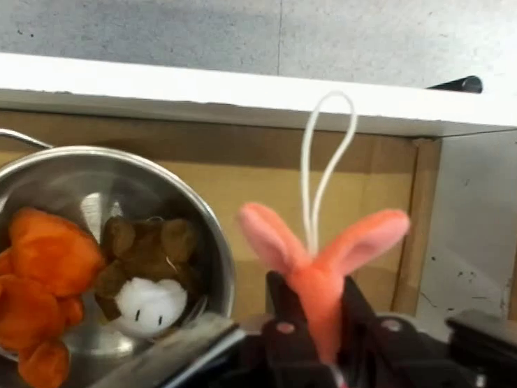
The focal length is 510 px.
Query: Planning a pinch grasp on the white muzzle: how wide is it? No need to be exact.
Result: Approximately 30mm.
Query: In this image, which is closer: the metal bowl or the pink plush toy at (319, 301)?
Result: The pink plush toy sits closer.
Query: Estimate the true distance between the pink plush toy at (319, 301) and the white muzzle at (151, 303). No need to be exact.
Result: Somewhere around 106mm.
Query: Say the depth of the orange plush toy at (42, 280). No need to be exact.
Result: The depth is 222mm.
